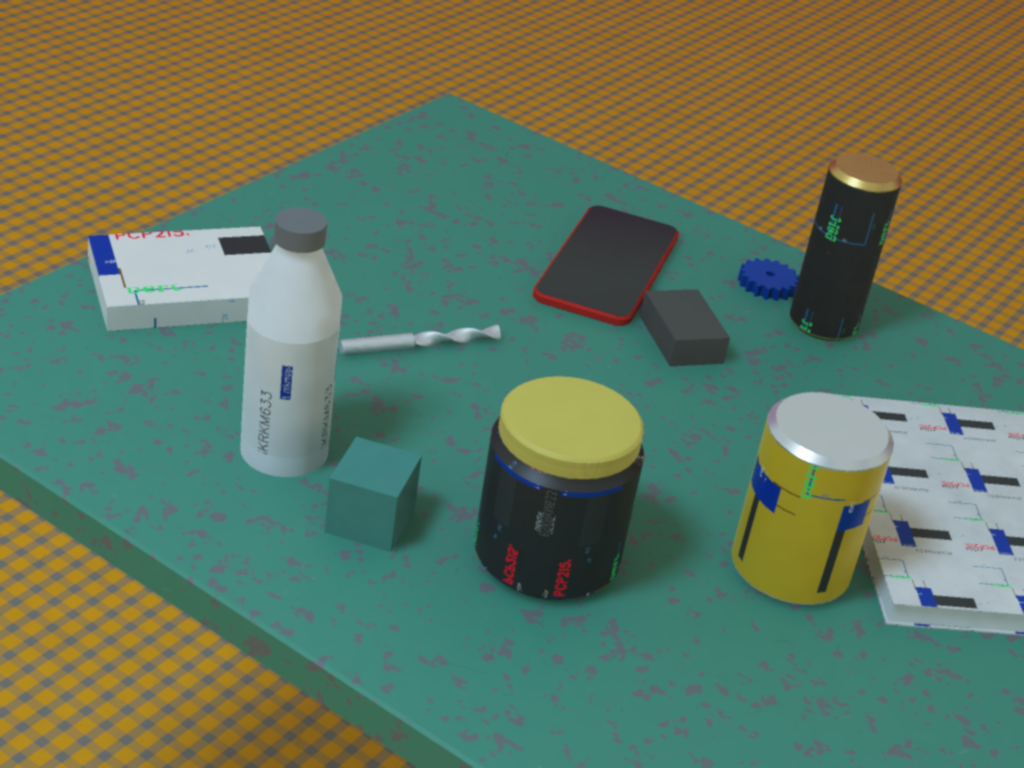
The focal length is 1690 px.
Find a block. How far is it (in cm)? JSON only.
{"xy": [372, 494], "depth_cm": 98.5}
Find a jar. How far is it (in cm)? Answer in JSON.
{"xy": [559, 487], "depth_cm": 93.6}
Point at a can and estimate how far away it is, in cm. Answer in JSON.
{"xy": [811, 497], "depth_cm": 96.5}
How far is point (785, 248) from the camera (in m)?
1.38
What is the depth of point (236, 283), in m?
1.19
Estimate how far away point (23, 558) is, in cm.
186.2
